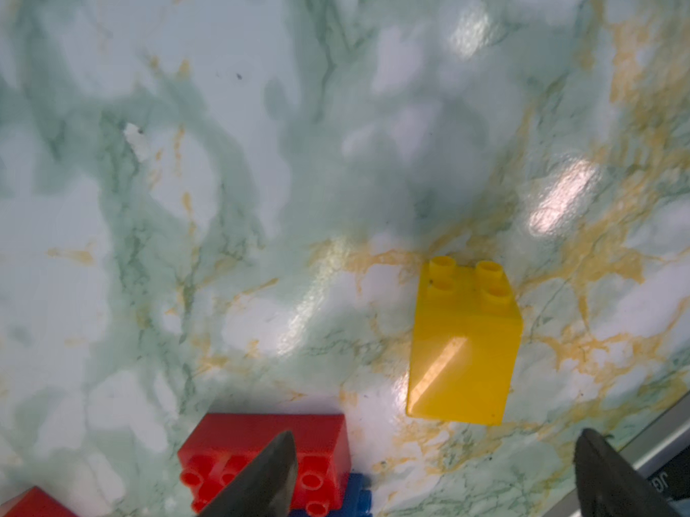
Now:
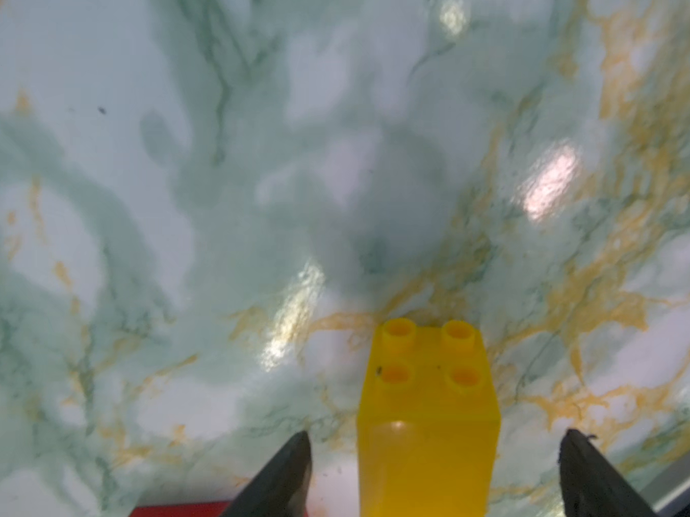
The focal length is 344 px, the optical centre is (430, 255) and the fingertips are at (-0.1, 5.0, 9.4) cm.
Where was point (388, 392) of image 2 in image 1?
[438, 296]
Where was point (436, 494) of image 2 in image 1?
[467, 386]
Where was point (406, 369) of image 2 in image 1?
[451, 283]
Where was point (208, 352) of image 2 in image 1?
[287, 276]
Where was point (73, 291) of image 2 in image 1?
[192, 218]
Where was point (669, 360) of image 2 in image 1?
[662, 313]
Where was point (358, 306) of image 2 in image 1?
[409, 245]
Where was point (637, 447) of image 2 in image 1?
[633, 393]
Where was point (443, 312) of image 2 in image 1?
[476, 255]
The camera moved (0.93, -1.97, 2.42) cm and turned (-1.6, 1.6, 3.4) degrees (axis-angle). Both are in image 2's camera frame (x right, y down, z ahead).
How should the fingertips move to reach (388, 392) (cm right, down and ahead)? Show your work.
Same point in image 1: (438, 296)
Lens distortion: small
Without the rotation = (438, 296) rotated by (1.6, -1.6, -3.4) degrees = (431, 286)
Shift in y = 286 - 392 = -106 px
Pixels from centre = 286 - 255 = 31 px
Depth = (focal length × move down - pixels from centre × move ahead) / shift = (344 × (-1.97) - 31 × 2.42) / (-106) = (-677.68 - 75.02) / (-106) = -752.7 / (-106) = 7.1 cm
Right of the camera = (x - centre x) × depth / focal length = (388 - 430) × 7.1 / 344 = -0.9 cm
Down from the camera = (y - centre y) × depth / focal length = (392 - 255) × 7.1 / 344 = 2.8 cm
From the fingertips = (right, down, depth) - fingertips = (-0.9, 2.8, 7.1) - (-0.1, 5.0, 9.4) = (-0.8, -2.2, -2.3) cm
Would the fingertips close on that exact spot? no
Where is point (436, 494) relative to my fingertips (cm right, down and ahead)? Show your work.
Same point in image 1: (467, 386)
Lens distortion: small
Without the rotation = (467, 386) rotated by (1.6, -1.6, -3.4) degrees = (464, 373)
Shift in y = 373 - 494 = -121 px
Pixels from centre = 373 - 255 = 118 px
Depth = (focal length × move down - pixels from centre × move ahead) / shift = (344 × (-1.97) - 118 × 2.42) / (-121) = (-677.68 - 285.56) / (-121) = -963.24 / (-121) = 8.0 cm
Right of the camera ≈ 0.1 cm
Down from the camera ≈ 5.2 cm
From the fingertips = (right, down, depth) - fingertips = (0.1, 5.2, 8.0) - (-0.1, 5.0, 9.4) = (0.2, 0.2, -1.4) cm
Would the fingertips close on that exact spot? yes
